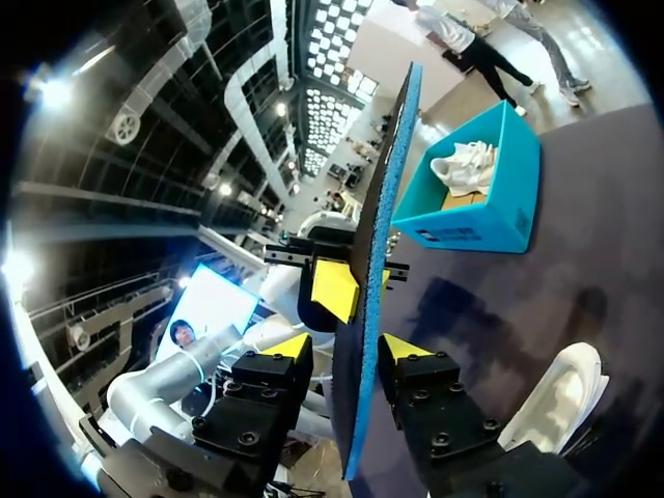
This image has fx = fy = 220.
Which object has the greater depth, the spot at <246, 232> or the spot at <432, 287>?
The spot at <246, 232>
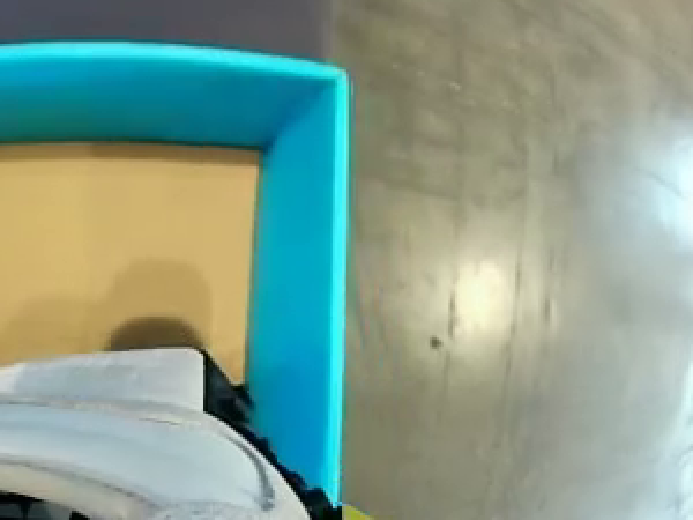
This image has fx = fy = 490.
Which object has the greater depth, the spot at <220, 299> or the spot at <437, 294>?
The spot at <437, 294>
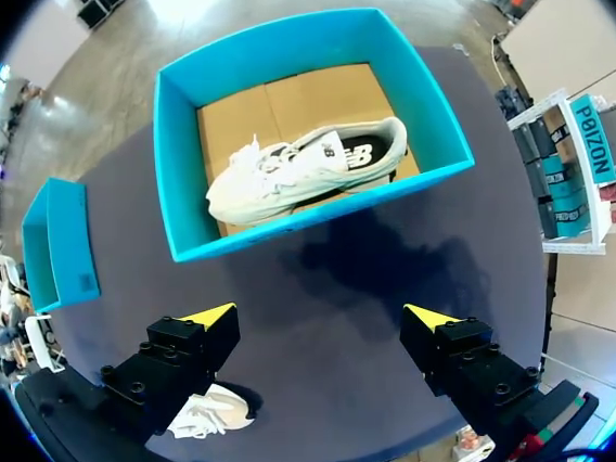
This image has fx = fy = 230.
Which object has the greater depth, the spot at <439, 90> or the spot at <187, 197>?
The spot at <187, 197>
